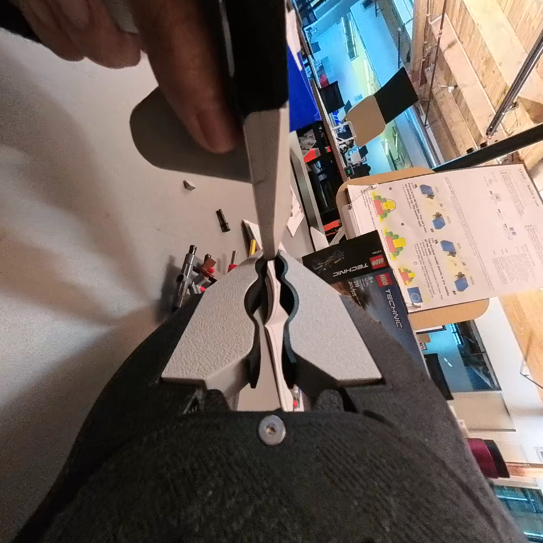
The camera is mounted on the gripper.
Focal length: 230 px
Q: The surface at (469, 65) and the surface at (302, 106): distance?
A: I get 677.2 centimetres.
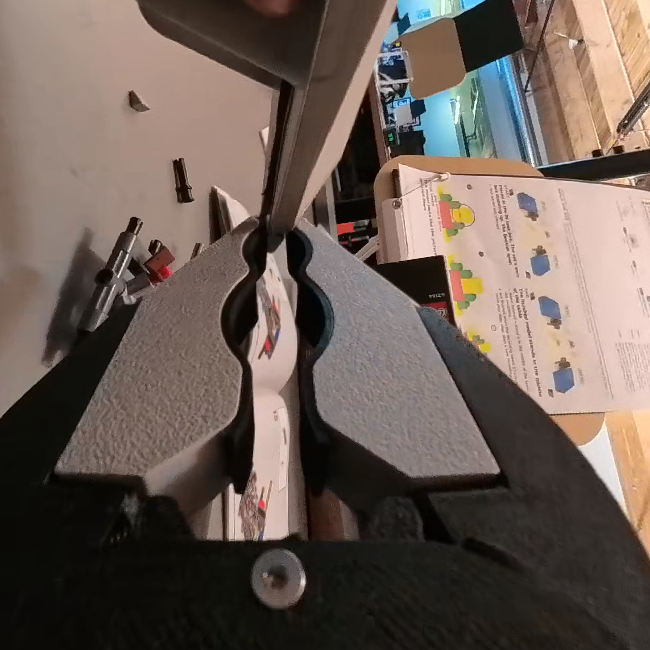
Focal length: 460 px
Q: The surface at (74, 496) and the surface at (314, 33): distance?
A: I get 9.5 centimetres.
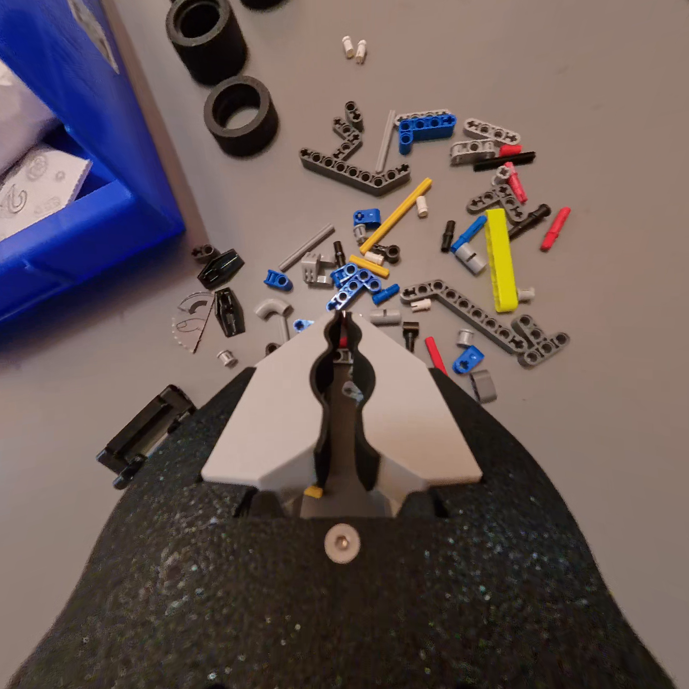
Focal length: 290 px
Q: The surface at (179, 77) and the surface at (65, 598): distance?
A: I get 32.8 centimetres.
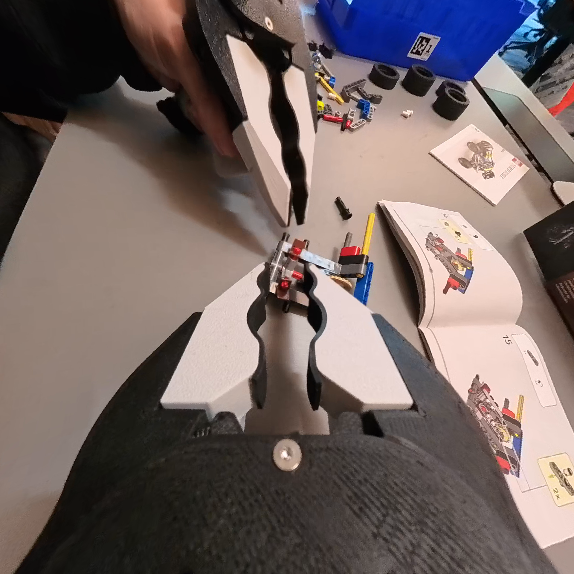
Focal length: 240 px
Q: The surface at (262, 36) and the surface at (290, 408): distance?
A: I get 22.3 centimetres.
